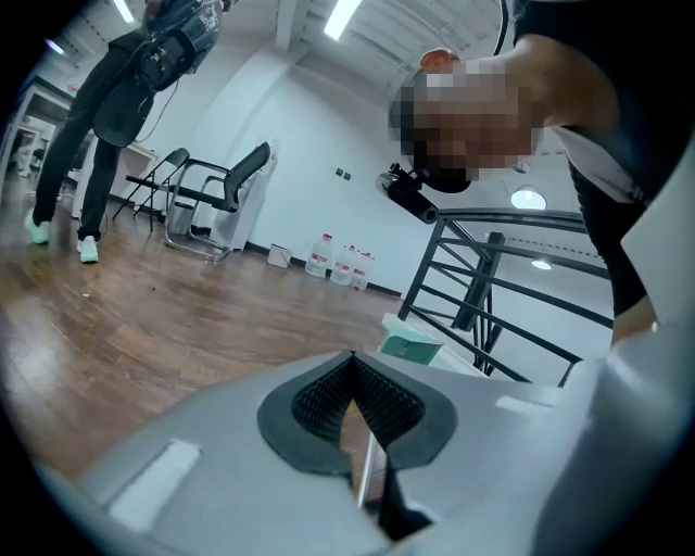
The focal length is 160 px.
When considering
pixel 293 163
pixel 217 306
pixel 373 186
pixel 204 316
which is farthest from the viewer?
pixel 373 186

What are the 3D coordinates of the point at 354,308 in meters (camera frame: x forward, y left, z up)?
(1.228, -0.052, -0.269)

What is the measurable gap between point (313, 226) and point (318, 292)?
91.4cm

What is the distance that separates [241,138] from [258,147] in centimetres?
85.4

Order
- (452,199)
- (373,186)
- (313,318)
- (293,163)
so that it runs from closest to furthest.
(313,318), (293,163), (373,186), (452,199)

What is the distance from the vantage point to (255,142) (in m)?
1.313

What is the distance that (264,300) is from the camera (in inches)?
31.69

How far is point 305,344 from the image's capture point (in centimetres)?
60.6

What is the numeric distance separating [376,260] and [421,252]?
0.837 m

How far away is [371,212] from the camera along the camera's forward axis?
202.0 centimetres

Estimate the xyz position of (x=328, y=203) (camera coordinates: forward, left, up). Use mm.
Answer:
(1821, 225, 821)

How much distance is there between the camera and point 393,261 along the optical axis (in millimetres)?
2333

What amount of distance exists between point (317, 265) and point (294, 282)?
515 millimetres

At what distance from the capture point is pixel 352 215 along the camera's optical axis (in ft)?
6.401

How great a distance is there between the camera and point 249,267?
115.0 cm

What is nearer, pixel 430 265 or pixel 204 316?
pixel 204 316

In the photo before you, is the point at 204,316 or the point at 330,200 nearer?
the point at 204,316

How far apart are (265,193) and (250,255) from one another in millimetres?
688

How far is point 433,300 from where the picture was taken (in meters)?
2.637

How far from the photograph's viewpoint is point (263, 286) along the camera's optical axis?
0.953 metres

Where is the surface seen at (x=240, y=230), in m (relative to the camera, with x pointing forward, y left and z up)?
(1.351, 1.003, 0.403)

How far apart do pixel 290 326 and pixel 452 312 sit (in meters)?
3.298

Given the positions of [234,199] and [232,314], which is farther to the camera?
[234,199]
